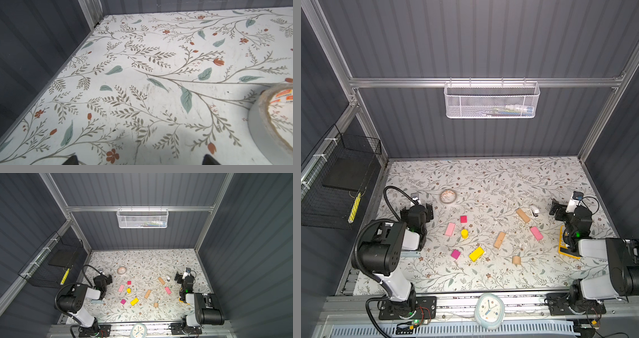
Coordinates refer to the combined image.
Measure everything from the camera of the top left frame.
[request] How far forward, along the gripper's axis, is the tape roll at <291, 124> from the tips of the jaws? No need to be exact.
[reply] About 4 centimetres.
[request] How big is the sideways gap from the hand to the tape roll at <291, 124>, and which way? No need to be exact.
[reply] 16 centimetres to the right.
